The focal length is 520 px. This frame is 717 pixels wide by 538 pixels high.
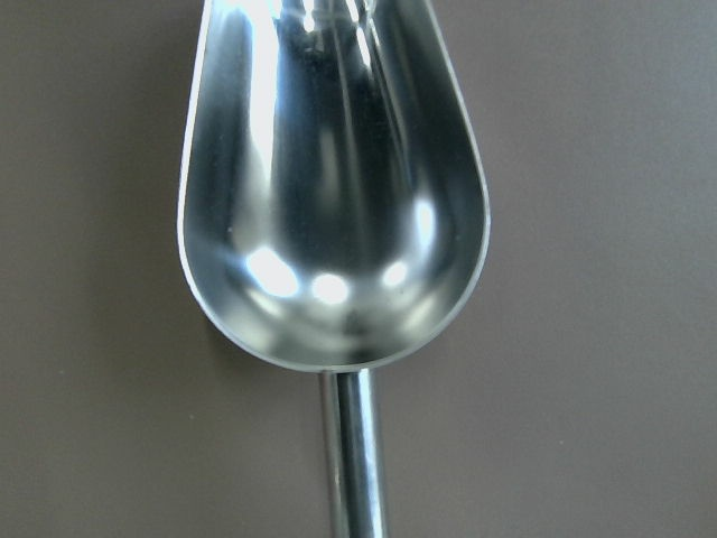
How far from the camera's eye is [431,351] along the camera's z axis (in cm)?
20.9

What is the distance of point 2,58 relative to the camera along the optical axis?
7.99 inches

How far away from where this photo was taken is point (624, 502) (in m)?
0.213

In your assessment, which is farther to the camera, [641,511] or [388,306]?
[641,511]

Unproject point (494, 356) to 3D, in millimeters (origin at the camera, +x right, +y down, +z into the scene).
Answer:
(54, 36, 209)

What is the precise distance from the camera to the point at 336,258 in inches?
7.70

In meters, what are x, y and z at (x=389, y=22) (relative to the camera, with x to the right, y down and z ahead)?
(0.011, -0.089, 0.189)

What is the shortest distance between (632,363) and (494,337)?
0.056m

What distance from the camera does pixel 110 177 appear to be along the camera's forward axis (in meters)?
0.206

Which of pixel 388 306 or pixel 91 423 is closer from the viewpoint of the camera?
pixel 388 306

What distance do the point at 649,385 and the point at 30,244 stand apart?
0.256 m

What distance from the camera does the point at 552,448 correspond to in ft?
0.695

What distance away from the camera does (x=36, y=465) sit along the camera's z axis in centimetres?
21.8

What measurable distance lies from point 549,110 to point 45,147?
19.9cm

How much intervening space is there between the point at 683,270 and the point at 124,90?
0.758 feet

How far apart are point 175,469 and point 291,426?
53 mm

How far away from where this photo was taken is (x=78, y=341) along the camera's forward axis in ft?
0.697

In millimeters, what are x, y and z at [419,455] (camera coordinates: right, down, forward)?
(25, 78, 213)

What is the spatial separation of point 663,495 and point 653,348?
0.063 m

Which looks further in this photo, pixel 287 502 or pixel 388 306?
pixel 287 502

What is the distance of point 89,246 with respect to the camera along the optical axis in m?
0.209
